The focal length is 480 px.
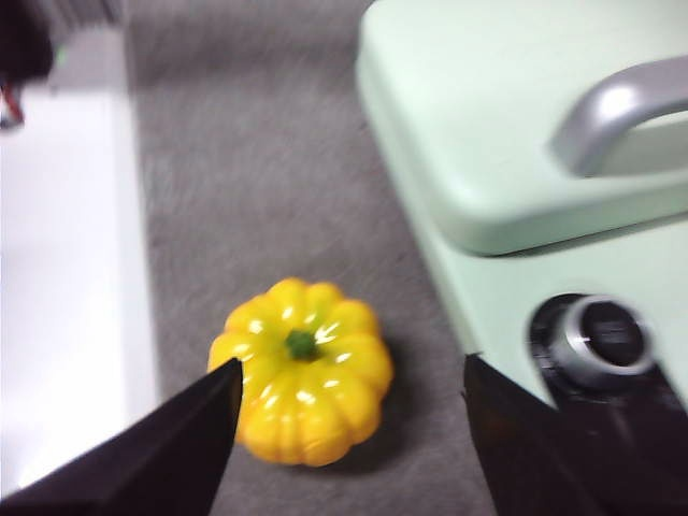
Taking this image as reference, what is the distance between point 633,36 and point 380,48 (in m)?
0.13

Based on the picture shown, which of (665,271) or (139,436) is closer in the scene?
(139,436)

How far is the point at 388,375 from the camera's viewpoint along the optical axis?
0.683 ft

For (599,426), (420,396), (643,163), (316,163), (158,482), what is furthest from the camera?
(316,163)

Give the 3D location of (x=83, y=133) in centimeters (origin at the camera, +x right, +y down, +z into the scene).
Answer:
(-18.5, -8.4, 33.4)

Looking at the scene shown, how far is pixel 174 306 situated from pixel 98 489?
209 mm

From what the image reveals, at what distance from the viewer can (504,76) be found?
23.3 cm

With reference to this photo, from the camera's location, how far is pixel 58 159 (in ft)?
1.06

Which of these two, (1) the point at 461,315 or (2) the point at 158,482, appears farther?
(1) the point at 461,315

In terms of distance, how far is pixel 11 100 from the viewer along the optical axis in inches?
13.75

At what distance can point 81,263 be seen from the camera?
0.28 m

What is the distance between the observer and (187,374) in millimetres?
250

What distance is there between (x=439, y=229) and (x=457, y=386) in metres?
0.08

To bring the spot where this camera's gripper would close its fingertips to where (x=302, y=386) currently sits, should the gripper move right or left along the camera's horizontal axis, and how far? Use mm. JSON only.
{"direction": "left", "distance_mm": 21}

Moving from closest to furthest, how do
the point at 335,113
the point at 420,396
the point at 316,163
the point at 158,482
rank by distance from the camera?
the point at 158,482 → the point at 420,396 → the point at 316,163 → the point at 335,113

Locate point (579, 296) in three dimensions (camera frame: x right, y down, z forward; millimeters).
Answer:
(96, 17, 207)

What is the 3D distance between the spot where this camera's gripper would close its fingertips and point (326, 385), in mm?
75

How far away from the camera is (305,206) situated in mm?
304

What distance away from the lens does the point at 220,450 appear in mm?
106

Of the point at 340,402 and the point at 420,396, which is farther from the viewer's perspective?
the point at 420,396

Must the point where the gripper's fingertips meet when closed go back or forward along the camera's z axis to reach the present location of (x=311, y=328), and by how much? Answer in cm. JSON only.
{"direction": "forward", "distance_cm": 8.7}

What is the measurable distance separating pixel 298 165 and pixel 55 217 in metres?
0.15

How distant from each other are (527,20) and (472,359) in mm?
214

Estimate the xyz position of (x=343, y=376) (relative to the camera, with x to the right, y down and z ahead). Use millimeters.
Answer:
(-4, 49, 196)

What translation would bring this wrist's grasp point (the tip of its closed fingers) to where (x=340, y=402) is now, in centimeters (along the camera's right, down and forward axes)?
(-0.6, 2.8, 6.9)

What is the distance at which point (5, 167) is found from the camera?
318 mm

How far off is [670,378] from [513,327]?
0.206ft
